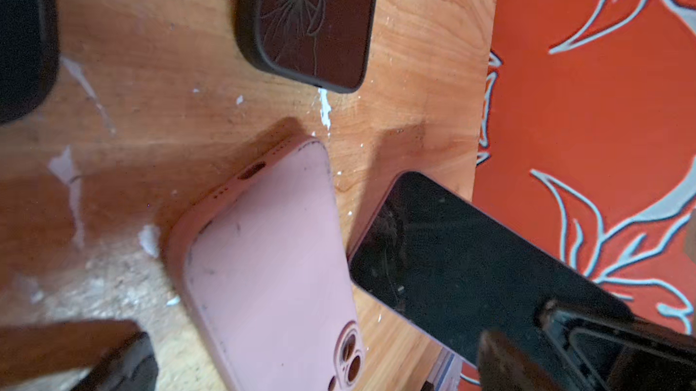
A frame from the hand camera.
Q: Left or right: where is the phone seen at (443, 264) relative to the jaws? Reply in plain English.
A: From the hand's current position, the phone seen at (443, 264) is to the right.
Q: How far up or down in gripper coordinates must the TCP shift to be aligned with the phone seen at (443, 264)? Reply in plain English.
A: The up/down move of the end effector in its own frame that lines it up with the phone seen at (443, 264) is 1.6 inches down.
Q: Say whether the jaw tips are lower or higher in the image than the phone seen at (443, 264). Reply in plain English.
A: The jaw tips are lower in the image.
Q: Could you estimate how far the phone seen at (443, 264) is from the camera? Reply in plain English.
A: The image puts the phone seen at (443, 264) at a depth of 7.1 inches.
